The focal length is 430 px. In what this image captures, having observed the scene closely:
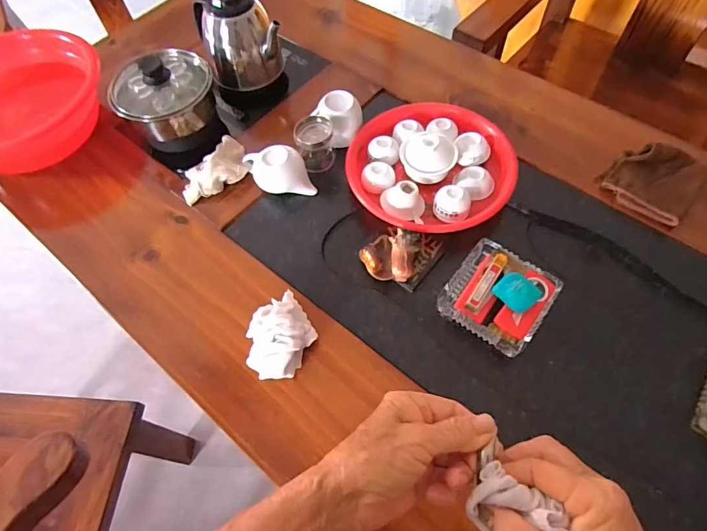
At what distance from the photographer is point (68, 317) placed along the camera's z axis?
1.443 meters

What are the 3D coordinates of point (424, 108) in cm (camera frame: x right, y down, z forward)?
(12.0, -26.4, 72.6)

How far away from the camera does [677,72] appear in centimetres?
112.7

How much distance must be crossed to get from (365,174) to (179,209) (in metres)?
0.300

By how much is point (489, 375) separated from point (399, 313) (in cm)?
13.7

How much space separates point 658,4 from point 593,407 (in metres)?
1.129

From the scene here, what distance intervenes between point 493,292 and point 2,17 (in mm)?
1411

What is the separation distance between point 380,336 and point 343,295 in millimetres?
81

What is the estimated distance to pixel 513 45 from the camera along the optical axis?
1.533 m

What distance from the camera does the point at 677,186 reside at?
0.629 m

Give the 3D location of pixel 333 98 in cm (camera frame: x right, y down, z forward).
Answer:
(-3.2, -26.6, 69.0)

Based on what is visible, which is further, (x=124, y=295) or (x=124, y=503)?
(x=124, y=503)

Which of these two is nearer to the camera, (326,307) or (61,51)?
(326,307)

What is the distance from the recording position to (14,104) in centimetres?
80.2

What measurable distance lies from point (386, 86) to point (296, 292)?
1.419 feet

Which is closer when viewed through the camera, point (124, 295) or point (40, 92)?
point (124, 295)

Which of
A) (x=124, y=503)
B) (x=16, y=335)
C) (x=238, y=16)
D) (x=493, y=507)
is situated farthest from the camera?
(x=16, y=335)

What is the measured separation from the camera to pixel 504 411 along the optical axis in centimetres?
50.8

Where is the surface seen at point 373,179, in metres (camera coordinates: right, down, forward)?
(0.031, -0.133, 0.674)

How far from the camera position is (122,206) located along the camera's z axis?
0.702 metres

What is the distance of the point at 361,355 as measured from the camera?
55.0cm

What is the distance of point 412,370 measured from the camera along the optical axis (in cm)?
53.0

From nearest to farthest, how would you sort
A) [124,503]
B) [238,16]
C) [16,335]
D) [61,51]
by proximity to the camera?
[238,16]
[61,51]
[124,503]
[16,335]
